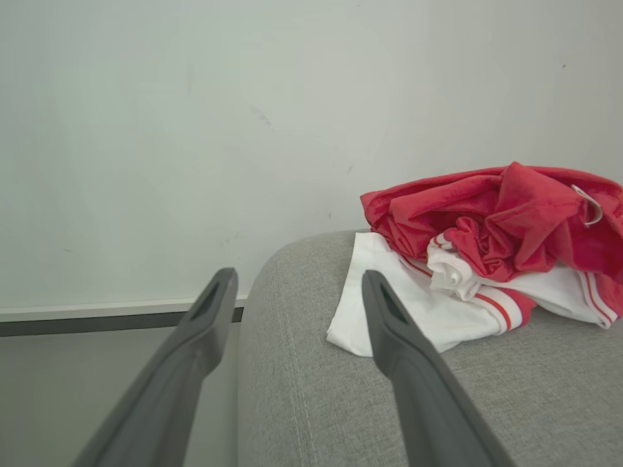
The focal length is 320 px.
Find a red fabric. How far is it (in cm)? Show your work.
Pixel: (507, 211)
Edges: (501, 281), (532, 166)
Size in pixels = √((532 - 501)² + (281 - 166)²) = 119 px
Actual size ≈ 7.2 cm
Depth = focal length · actual size / size in pixels = 320 · 7.2 / 119 = 19.4 cm
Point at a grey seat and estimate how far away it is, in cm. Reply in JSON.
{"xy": [594, 396], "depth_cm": 16.8}
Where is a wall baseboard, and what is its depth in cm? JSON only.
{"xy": [66, 312], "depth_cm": 60.9}
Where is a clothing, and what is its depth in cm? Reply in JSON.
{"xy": [452, 320], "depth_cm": 21.0}
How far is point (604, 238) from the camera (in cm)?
18.0
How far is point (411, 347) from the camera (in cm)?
7.6
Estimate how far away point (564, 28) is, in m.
0.496
